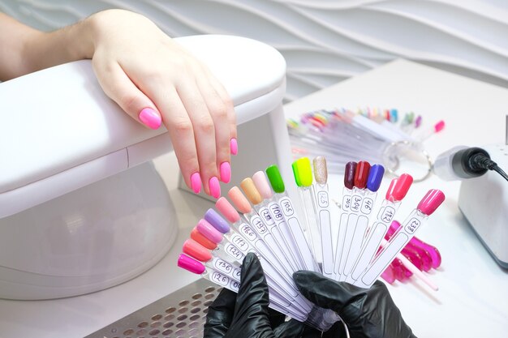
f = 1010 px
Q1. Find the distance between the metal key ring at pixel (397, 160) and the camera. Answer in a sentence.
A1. The distance from the camera to the metal key ring at pixel (397, 160) is 96.5 cm.

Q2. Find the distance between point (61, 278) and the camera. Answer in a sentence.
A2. The distance from the camera to point (61, 278) is 78.6 cm.

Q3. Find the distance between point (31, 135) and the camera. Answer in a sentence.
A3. The distance from the camera to point (31, 135) is 68.6 cm.

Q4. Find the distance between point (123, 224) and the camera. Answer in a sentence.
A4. The distance from the camera to point (123, 224) is 79.0 cm.

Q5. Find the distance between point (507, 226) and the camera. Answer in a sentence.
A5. The distance from the camera to point (507, 226) is 77.7 cm.

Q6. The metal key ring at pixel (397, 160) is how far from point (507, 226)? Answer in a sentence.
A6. distance from point (507, 226) to the metal key ring at pixel (397, 160) is roughly 20.4 cm

